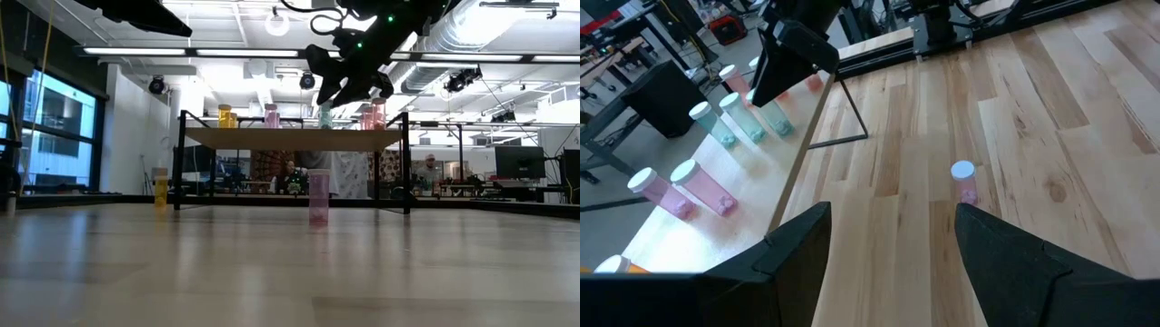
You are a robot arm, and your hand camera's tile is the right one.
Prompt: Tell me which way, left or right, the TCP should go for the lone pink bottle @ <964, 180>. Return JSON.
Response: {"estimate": "right"}

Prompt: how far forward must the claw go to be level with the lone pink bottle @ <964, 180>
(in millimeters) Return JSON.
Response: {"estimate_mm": 218}

